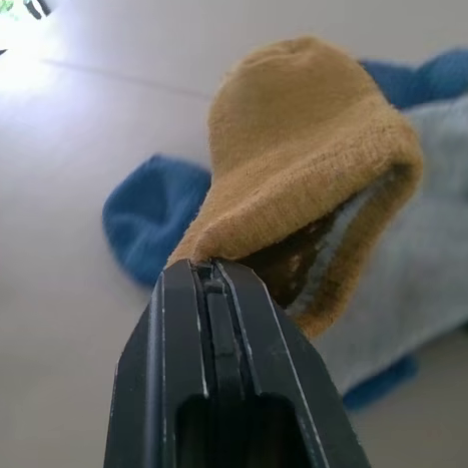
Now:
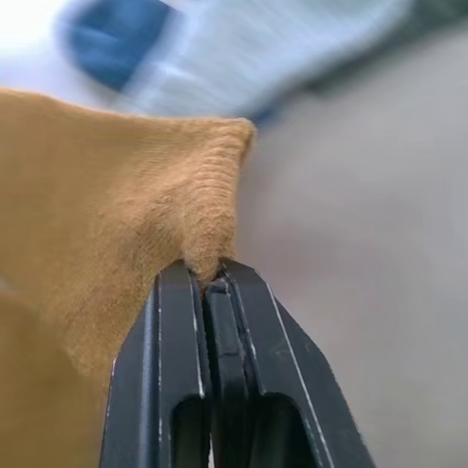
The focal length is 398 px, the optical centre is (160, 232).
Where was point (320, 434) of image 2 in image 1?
on the gripper
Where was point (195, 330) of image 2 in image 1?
on the gripper
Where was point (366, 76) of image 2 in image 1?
out of view
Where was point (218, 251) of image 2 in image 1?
moved
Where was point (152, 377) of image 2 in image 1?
on the gripper
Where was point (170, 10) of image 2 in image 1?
hidden
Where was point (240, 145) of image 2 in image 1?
moved
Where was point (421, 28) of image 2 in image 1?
out of view
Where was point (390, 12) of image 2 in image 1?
out of view
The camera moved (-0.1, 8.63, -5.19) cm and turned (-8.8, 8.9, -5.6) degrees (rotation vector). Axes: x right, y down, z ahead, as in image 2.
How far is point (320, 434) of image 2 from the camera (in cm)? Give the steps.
Same point in image 1: it moves with the camera, so can't triangulate
Depth ≈ 5.2 cm
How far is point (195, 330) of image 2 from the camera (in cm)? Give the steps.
Same point in image 1: it moves with the camera, so can't triangulate
Depth ≈ 6.6 cm
